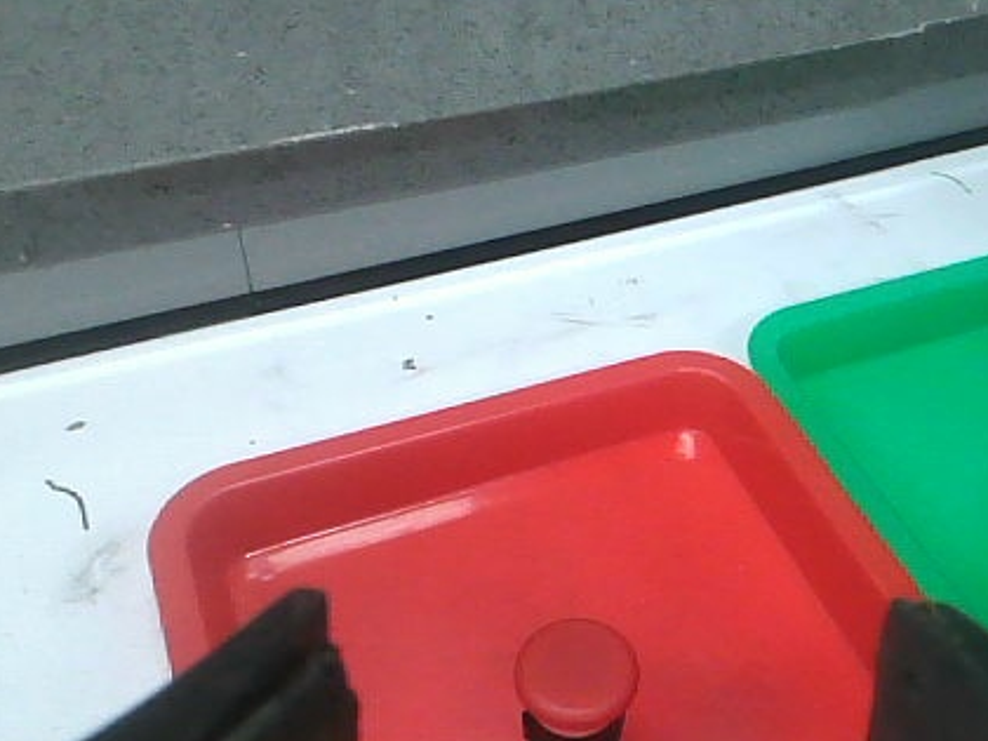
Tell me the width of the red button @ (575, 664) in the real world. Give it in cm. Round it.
4

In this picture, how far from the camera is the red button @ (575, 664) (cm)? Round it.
35

